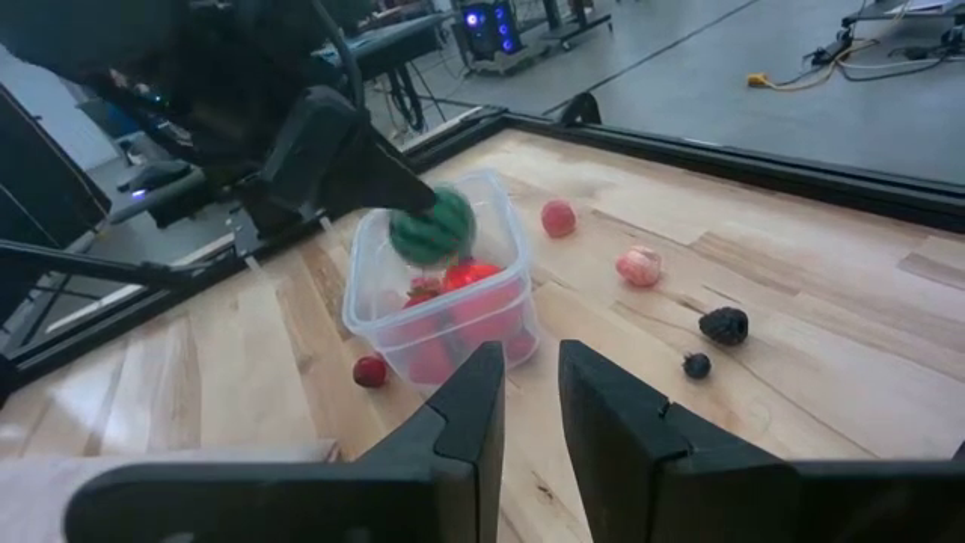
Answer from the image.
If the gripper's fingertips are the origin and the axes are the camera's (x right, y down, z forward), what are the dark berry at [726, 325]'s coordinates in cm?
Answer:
13.3, 1.2, 18.1
